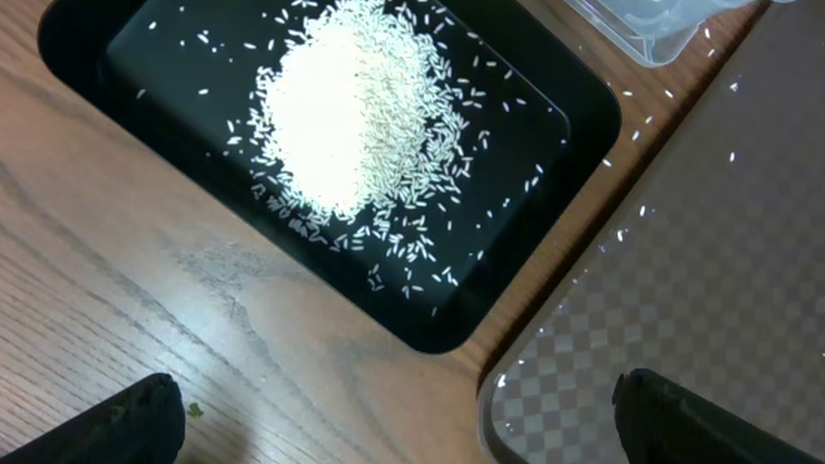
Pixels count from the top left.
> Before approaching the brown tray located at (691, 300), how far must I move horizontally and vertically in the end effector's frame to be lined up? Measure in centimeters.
Move 20.2 cm right and 11.8 cm down.
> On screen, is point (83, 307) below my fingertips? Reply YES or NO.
NO.
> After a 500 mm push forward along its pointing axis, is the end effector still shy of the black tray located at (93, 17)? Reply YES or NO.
NO.
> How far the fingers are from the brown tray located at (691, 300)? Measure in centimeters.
The gap is 31.0 cm.
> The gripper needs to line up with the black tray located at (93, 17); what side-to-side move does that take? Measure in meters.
I'd say 0.157 m left.
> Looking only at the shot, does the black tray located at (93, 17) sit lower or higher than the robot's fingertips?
The black tray located at (93, 17) is higher in the shot.
